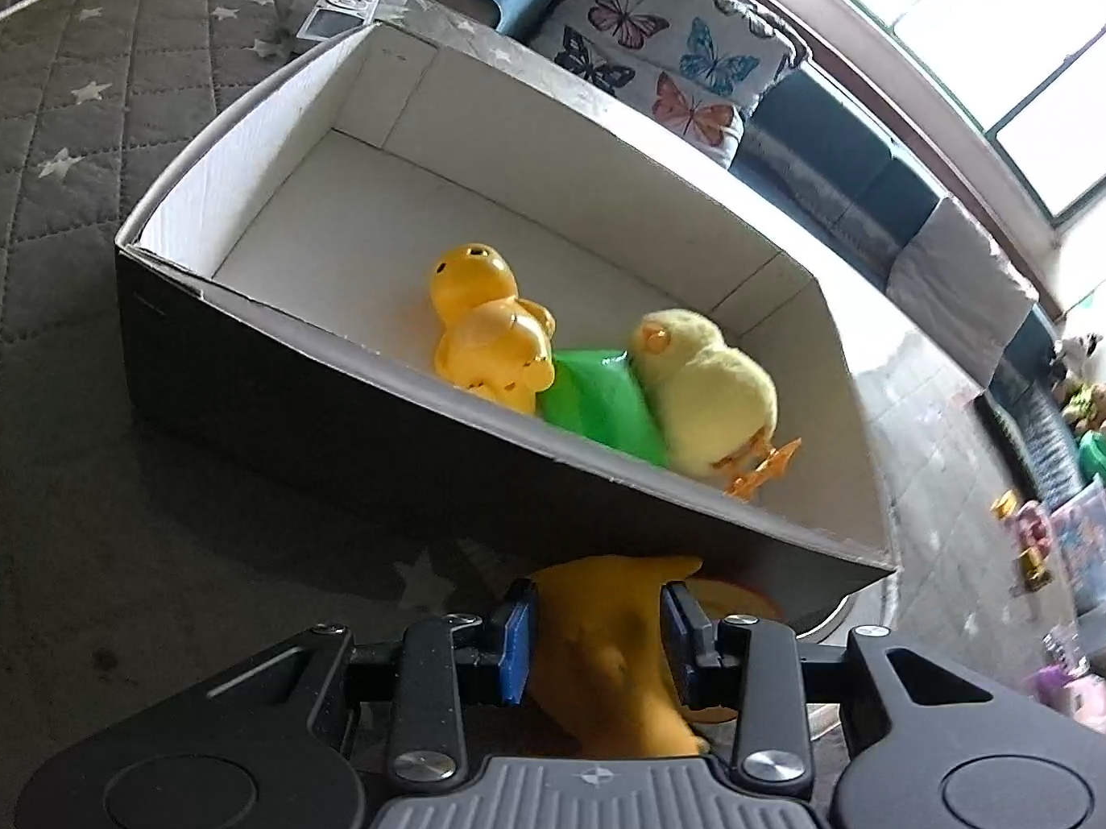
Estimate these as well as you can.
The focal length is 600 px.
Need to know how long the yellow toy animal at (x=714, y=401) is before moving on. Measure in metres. 0.083 metres
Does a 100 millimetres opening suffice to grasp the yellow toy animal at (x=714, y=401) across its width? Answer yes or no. yes
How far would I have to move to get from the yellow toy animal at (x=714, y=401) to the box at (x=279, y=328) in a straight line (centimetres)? 15.9 centimetres
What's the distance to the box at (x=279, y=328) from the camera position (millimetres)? 115 millimetres
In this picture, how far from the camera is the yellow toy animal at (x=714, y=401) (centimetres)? 22.7 centimetres
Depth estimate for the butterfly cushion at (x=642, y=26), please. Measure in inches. 48.0 inches
